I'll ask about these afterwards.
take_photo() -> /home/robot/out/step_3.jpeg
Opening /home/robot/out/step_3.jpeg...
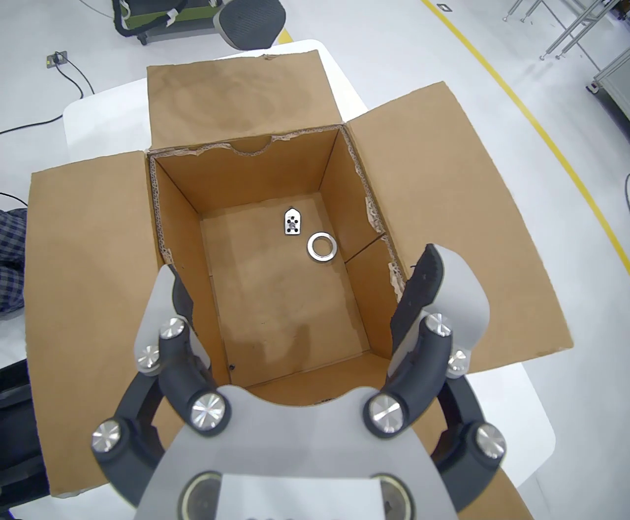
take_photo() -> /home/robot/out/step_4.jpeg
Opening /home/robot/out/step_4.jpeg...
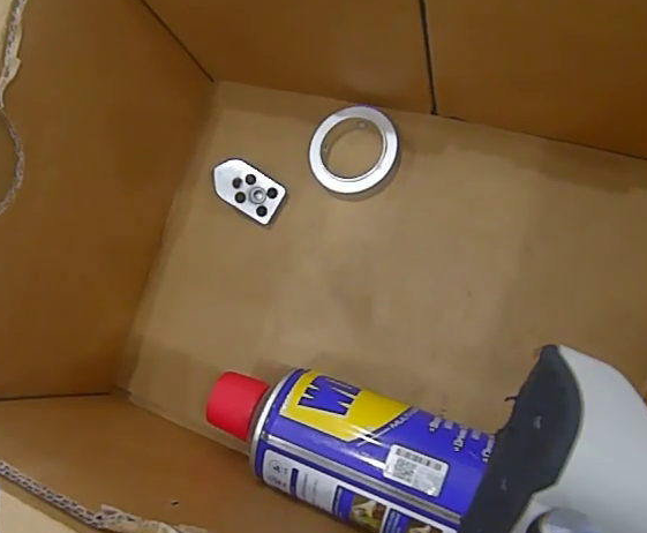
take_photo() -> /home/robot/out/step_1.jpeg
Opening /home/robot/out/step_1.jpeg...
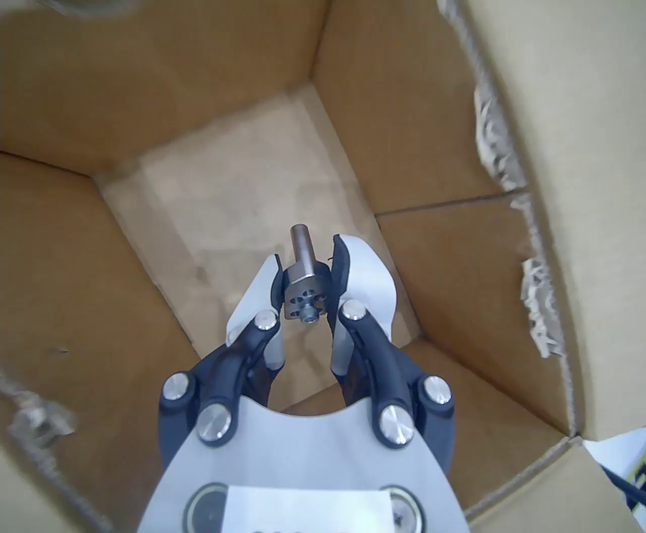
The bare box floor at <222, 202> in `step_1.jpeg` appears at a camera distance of 21.9 cm.
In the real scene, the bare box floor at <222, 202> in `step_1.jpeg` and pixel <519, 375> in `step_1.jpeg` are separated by 27.7 cm, point to point.
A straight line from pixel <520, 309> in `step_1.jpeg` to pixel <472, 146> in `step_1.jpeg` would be 10.2 cm long.
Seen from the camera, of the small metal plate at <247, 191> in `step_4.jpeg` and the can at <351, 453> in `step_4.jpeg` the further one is the small metal plate.
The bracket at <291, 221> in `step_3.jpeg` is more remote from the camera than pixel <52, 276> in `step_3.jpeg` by 19.3 cm.
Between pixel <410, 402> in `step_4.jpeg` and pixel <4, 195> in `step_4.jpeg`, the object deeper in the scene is pixel <410, 402> in `step_4.jpeg`.
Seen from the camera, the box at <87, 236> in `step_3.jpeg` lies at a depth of 21.4 cm.
